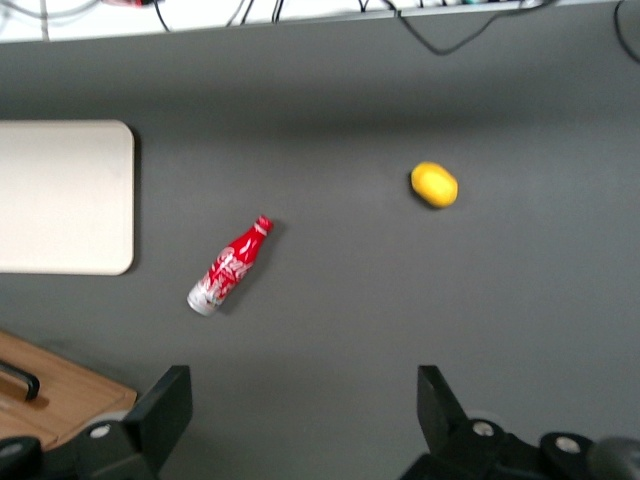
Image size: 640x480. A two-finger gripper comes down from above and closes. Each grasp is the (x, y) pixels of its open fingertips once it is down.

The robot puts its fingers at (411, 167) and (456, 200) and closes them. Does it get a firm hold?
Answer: Yes

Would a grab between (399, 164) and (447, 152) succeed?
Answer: No

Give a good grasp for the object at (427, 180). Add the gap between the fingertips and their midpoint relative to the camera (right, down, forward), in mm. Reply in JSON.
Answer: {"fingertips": [[418, 203], [447, 167]], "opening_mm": 74, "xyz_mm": [178, -90, 631]}

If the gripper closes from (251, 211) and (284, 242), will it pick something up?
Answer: No

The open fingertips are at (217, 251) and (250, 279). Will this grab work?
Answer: Yes

